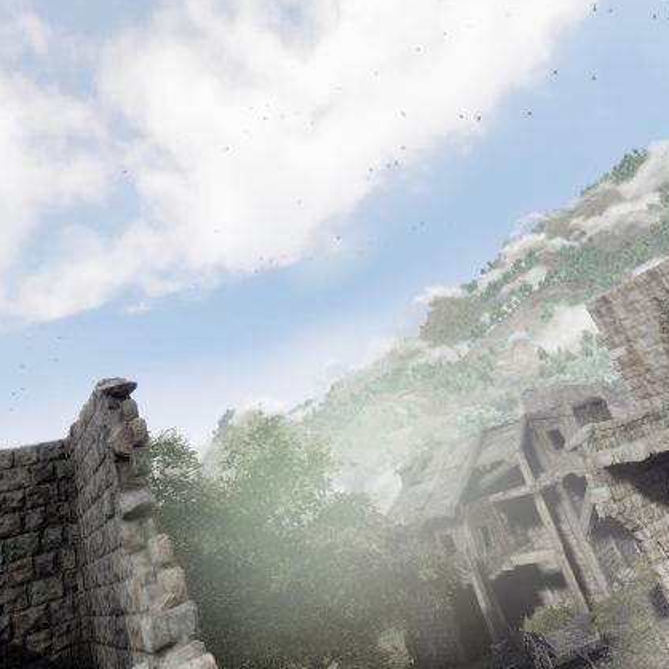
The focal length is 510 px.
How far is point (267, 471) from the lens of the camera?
15710 millimetres

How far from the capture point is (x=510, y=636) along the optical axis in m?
22.2

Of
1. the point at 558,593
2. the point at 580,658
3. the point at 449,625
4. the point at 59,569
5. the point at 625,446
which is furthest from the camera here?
the point at 558,593

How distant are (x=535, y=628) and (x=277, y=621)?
16.5m

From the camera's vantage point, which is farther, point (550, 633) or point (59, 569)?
point (550, 633)

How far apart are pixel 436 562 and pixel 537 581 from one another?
45.1 feet

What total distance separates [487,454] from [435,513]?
4165 mm

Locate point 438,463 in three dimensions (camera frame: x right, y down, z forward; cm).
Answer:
(566, 697, 2864)

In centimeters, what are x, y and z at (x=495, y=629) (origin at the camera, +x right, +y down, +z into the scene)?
(642, 1170, 2140)

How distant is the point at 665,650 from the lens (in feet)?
55.2

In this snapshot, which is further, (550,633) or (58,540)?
(550,633)

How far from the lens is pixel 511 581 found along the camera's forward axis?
88.9 feet

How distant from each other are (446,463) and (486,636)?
25.5 feet

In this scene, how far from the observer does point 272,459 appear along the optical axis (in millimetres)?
15349

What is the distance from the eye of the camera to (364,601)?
44.3ft

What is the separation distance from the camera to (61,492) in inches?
407

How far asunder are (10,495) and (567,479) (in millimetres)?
24598

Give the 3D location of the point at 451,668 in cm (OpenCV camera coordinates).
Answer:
(504, 1439, 2338)

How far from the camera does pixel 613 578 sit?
2470 cm

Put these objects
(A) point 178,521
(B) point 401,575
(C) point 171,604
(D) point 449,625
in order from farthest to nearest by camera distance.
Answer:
1. (D) point 449,625
2. (B) point 401,575
3. (A) point 178,521
4. (C) point 171,604

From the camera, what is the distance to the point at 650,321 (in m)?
18.9

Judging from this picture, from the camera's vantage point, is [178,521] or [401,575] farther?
[401,575]

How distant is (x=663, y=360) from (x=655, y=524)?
6238mm
